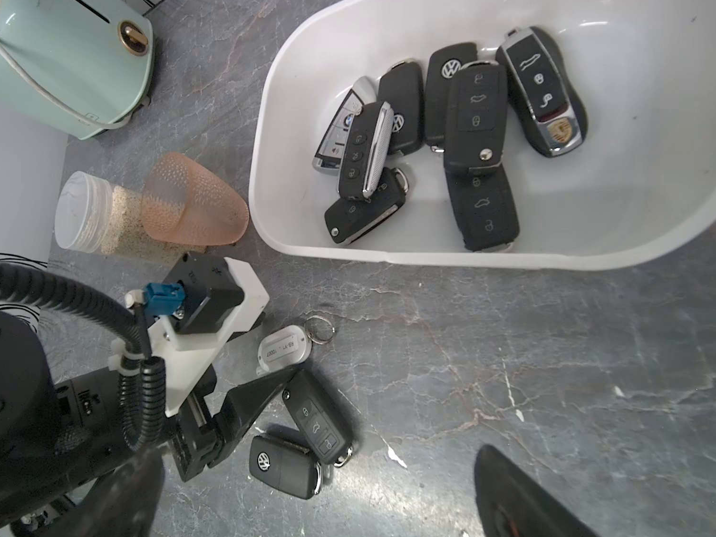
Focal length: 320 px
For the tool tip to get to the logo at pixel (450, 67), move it 9 centimetres right, 11 centimetres up and 19 centimetres forward.
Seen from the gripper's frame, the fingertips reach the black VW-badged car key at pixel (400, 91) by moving 6 centimetres right, 9 centimetres up and 20 centimetres forward.
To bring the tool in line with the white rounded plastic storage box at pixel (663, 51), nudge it right.
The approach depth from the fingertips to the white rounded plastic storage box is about 14 centimetres.
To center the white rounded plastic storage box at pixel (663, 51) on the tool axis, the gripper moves 18 centimetres right and 11 centimetres up.
